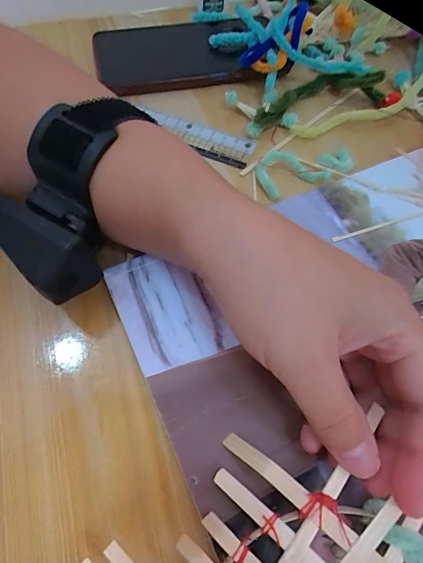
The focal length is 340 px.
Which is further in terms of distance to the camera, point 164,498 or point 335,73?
point 335,73

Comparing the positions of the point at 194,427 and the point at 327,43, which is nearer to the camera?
the point at 194,427

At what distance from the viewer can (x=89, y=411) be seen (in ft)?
0.560

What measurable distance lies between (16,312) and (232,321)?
0.130m

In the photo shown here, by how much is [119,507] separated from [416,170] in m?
0.285

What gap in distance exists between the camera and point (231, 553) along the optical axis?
0.127m

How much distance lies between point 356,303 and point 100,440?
13.6 cm

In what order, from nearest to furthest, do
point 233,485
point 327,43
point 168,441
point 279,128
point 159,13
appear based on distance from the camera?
point 233,485 → point 168,441 → point 279,128 → point 327,43 → point 159,13

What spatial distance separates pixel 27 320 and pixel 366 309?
174 millimetres

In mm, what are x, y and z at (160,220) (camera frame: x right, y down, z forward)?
(-22, -27, 147)

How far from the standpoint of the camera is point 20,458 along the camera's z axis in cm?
16.2

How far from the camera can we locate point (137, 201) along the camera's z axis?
151mm

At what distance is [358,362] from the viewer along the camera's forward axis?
6.48 inches

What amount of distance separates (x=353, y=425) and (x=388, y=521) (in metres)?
0.039

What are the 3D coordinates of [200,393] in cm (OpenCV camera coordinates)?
(-0.6, 5.8, 17.3)

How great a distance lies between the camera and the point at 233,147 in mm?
259

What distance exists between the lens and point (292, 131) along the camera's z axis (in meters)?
0.265

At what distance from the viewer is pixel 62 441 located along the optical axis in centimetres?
16.6

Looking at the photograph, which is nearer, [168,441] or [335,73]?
[168,441]

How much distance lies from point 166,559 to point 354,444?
97 millimetres

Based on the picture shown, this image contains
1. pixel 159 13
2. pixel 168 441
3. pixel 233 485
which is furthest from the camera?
pixel 159 13

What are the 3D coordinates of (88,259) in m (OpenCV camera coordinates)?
(-0.062, -0.011, 0.169)

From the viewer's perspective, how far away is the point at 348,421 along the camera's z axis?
131 mm
